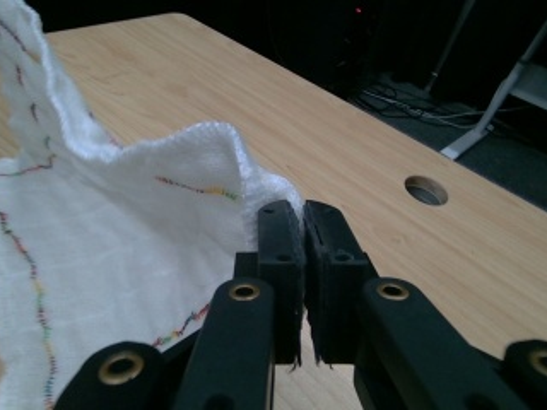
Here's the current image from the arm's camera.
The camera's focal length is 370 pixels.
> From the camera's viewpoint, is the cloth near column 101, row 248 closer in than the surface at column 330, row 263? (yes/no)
No.
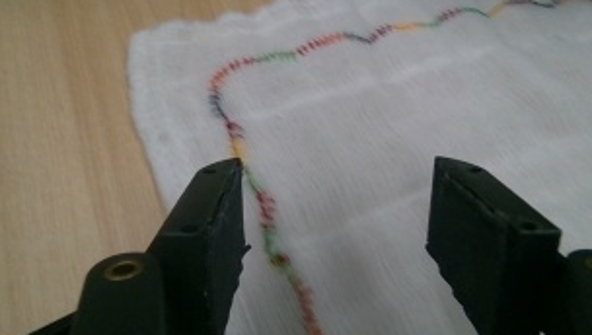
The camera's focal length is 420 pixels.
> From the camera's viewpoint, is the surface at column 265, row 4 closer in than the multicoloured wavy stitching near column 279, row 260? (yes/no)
No.
